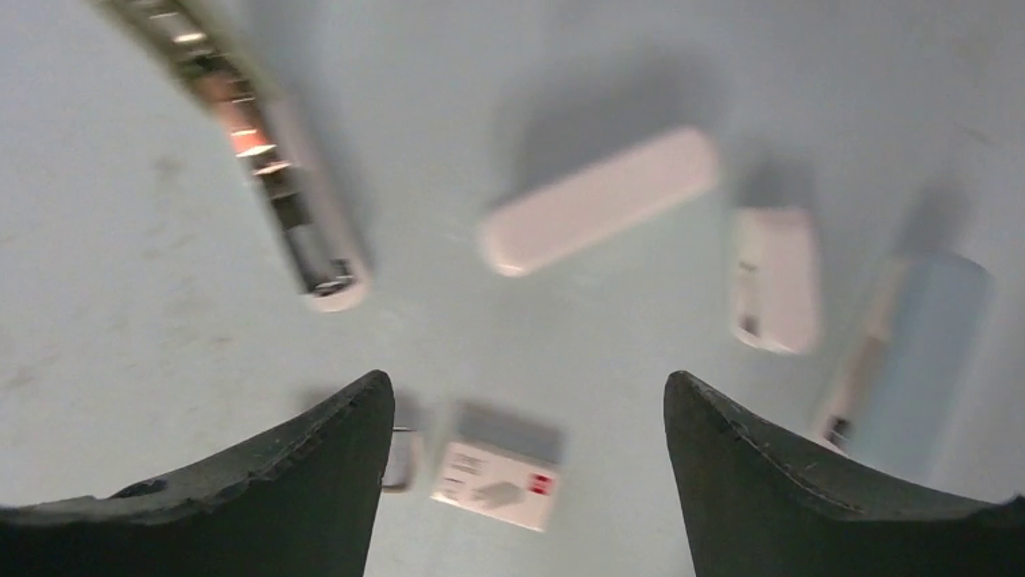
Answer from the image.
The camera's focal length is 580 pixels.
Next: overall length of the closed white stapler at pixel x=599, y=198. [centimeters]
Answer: roughly 10.5 cm
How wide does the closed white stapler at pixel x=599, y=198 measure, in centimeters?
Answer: roughly 2.9 cm
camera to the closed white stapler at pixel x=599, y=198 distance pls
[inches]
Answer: roughly 9.1 in
